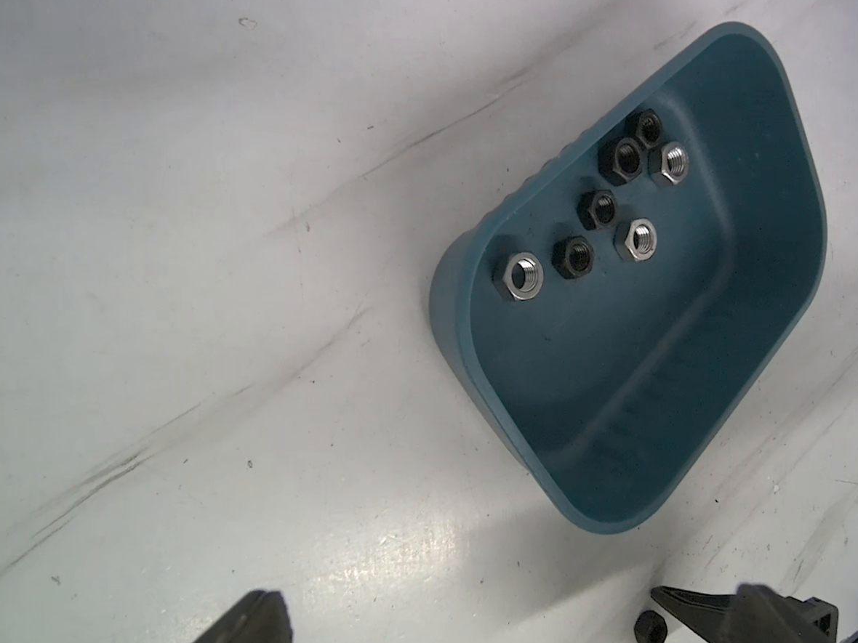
Looking at the image, how far left or right of the fingertips is the black nut seen at x=570, y=250? Roughly is fine. Don't use digits.
Answer:
Right four centimetres
Forward distance along the approach axis, fingertips to the black nut seen at x=570, y=250? Roughly is fine. Don't use digits.
Answer:
Twenty-one centimetres
